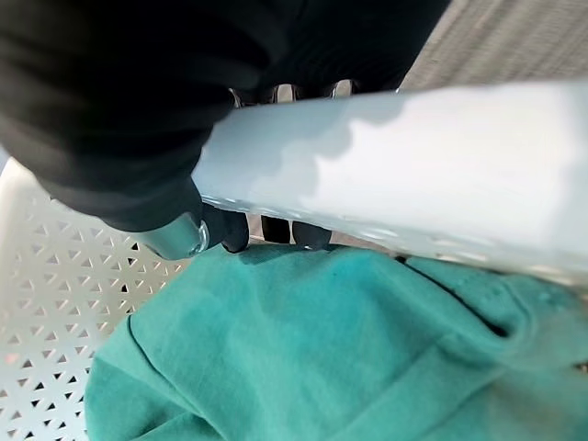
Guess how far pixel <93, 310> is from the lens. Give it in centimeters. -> Roughly 18.0 centimeters.
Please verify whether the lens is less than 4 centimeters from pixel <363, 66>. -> No
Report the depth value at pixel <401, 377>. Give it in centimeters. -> Somewhere near 9.2 centimeters.
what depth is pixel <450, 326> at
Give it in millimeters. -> 92 millimeters or so.
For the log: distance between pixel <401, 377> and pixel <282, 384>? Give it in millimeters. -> Close to 39 millimeters.
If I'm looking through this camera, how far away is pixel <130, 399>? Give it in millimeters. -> Depth: 125 millimeters.
